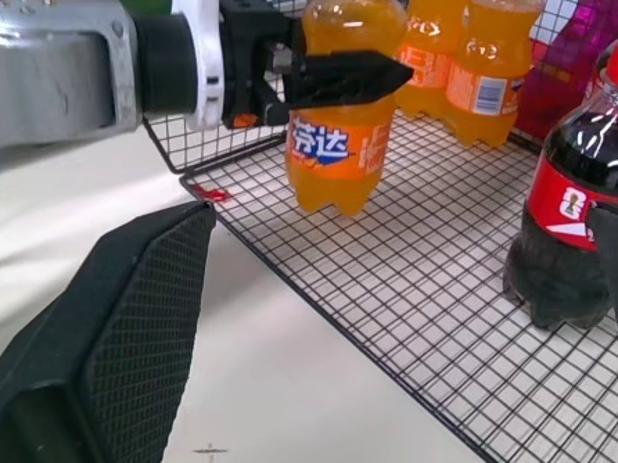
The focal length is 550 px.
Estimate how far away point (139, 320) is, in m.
0.070
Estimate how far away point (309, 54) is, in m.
0.285
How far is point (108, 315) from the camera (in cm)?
6.4
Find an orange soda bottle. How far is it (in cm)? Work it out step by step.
Pixel: (492, 60)
Edges: (465, 34), (531, 50)
Apparent size = sqrt((531 - 465)**2 + (50 - 34)**2) = 68 px
Actual size ~ 5.3 cm
Distance from the camera = focal length * actual size / apparent size = 550 * 5.3 / 68 = 42.9 cm
